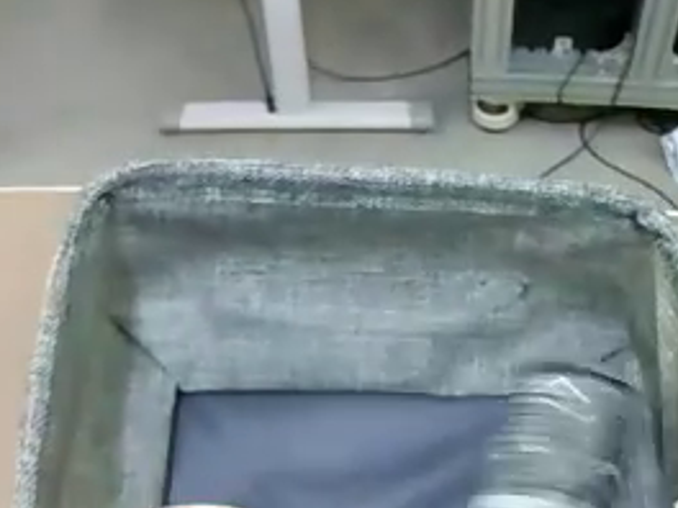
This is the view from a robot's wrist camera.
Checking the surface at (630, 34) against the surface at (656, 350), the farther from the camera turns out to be the surface at (630, 34).
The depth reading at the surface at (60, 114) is 1.69 m.
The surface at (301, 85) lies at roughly 1.54 m from the camera.
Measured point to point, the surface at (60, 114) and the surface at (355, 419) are 1.45 m apart.
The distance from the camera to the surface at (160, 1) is 1.87 m.
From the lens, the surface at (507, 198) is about 0.34 m away.
